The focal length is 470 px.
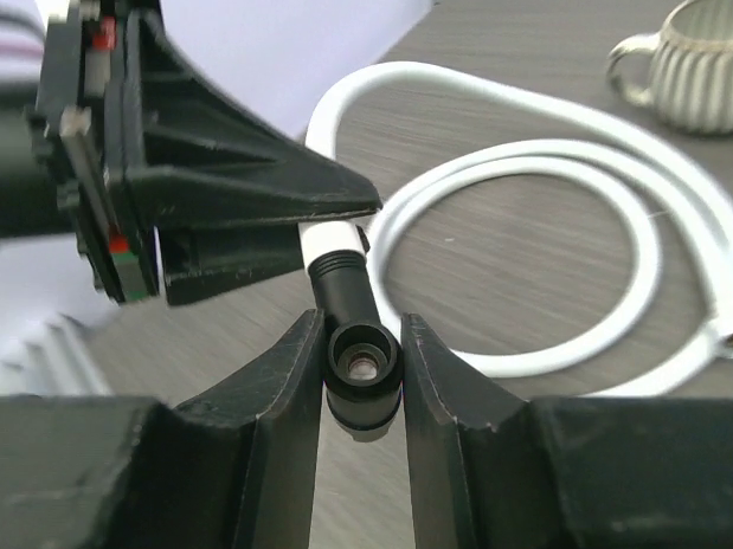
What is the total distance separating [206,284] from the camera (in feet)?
0.564

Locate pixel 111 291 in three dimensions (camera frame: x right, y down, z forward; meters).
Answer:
(-0.087, 0.006, 0.159)

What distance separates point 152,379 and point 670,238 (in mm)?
434

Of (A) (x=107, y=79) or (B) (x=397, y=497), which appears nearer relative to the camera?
(A) (x=107, y=79)

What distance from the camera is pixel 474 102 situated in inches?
19.23

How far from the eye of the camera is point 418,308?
0.355m

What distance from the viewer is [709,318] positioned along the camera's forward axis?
26.7 cm

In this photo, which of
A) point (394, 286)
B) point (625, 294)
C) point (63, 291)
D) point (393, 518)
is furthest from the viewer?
point (63, 291)

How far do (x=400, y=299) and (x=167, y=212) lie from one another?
0.809 ft

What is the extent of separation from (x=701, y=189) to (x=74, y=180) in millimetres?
350

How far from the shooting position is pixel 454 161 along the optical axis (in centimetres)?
41.6

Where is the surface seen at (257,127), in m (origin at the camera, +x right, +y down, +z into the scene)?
(-0.040, -0.054, 0.171)

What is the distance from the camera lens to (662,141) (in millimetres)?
360

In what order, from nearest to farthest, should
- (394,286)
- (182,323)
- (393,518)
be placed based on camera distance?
(393,518), (394,286), (182,323)

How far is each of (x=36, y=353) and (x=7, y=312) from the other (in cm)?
5.4

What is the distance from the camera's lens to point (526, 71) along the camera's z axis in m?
0.486

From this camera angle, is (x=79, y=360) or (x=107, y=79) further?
(x=79, y=360)

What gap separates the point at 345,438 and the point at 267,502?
26.2cm

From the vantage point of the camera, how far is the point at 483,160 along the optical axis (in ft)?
1.336

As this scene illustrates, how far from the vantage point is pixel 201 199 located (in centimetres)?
14.0

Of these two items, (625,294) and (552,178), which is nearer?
(625,294)

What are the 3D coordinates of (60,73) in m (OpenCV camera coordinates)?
(-0.091, -0.060, 0.137)
